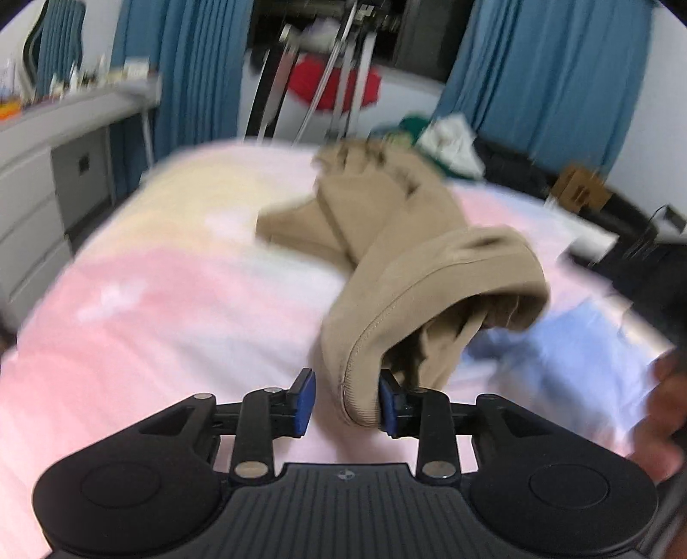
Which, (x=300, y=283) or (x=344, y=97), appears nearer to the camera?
(x=300, y=283)

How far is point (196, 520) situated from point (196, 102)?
72.72 inches

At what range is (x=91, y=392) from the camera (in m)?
0.16

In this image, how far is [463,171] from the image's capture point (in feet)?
3.74

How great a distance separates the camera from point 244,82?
136.4cm

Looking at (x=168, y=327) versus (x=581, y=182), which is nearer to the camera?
(x=168, y=327)

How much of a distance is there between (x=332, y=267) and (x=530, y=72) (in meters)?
1.84

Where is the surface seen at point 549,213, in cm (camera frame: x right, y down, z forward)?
(49.2, -21.6, 64.8)

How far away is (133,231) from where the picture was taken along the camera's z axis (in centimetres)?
29.8

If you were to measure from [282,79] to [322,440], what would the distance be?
115.1 cm

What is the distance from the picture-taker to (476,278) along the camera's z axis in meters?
0.14

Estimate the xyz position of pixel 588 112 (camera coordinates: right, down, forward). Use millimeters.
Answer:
(1500, -1176, 1300)

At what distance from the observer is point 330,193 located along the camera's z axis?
0.31 metres

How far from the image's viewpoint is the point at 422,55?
4.480 feet

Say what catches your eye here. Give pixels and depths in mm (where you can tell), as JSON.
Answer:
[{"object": "white dresser", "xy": [39, 172]}, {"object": "pastel bedspread", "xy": [172, 310], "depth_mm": 230}, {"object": "red cloth", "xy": [335, 86], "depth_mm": 1075}, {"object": "tan garment", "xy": [387, 224]}, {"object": "cardboard box", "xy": [578, 189], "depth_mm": 1424}]

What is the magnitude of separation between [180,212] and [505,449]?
38.8cm

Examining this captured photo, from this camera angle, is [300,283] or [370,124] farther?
[370,124]

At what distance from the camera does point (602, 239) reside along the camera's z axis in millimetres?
661
